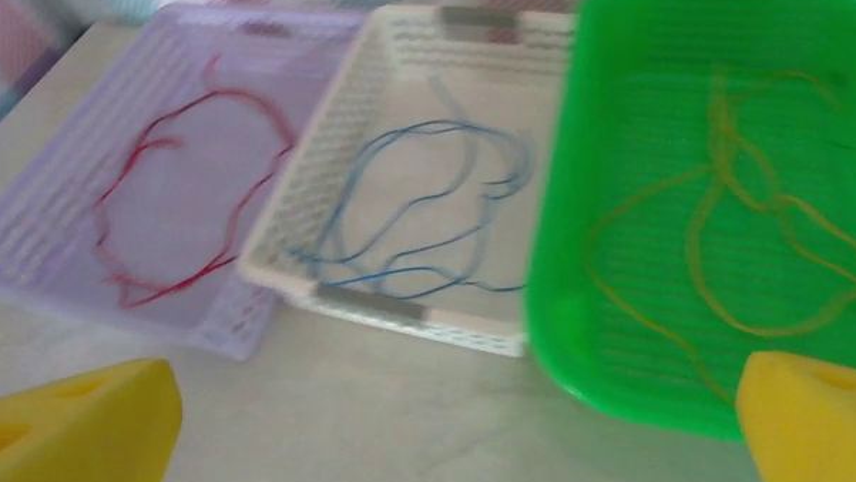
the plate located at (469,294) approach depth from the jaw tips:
not visible
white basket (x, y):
(426,322)
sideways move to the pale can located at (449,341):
not in the image
